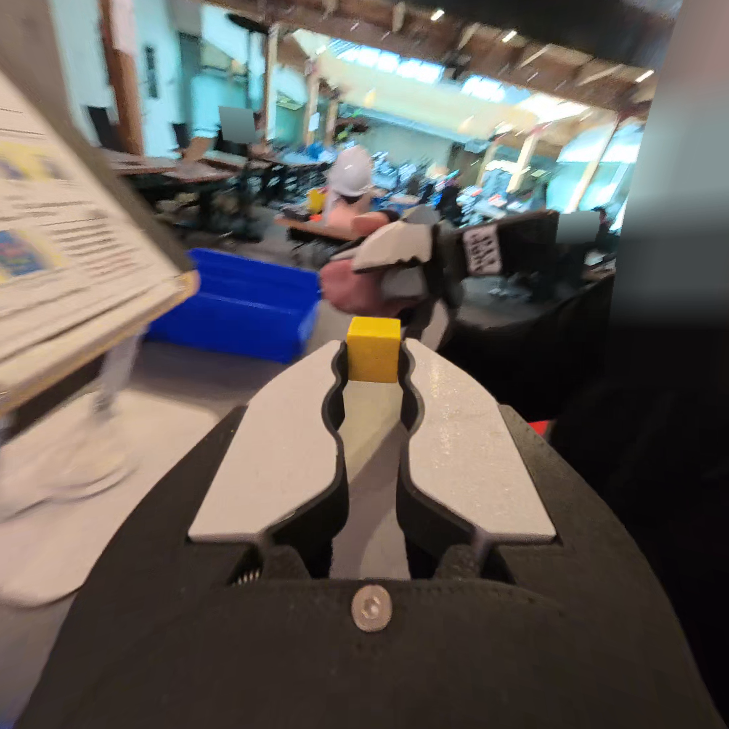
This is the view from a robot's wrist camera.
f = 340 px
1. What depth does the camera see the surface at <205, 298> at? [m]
Close to 0.514 m.
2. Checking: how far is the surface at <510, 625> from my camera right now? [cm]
Roughly 4.6 cm.
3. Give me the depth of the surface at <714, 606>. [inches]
Somewhere near 8.5 in.
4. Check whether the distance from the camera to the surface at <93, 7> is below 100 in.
No
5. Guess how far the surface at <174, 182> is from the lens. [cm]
Around 282.9 cm.
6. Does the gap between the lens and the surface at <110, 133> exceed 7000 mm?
No
